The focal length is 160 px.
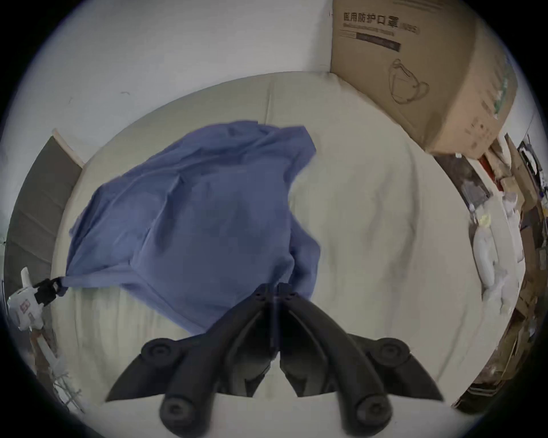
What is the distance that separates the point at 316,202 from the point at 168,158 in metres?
0.282

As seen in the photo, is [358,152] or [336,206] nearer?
[336,206]

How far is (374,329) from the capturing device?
12.8 cm

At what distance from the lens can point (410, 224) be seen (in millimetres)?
175

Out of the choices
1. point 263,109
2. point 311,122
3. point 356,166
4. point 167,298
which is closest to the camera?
point 167,298

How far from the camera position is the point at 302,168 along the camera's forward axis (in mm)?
226

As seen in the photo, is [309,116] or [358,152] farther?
[309,116]

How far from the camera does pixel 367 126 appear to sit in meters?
0.275

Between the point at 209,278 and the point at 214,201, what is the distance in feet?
0.327

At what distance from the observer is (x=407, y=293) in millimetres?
138

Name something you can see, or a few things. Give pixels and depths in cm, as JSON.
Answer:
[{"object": "shirt", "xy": [192, 214], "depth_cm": 20.3}]

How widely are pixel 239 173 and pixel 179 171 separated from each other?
0.115 meters

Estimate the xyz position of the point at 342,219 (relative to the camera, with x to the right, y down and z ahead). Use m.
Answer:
(0.084, 0.000, 0.187)

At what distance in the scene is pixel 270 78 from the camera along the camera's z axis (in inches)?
17.64

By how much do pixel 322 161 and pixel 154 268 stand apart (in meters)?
0.286

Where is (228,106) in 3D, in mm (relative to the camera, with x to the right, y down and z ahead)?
(-120, -299, 350)

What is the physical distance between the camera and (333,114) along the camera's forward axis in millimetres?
295

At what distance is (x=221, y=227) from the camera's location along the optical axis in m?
0.190
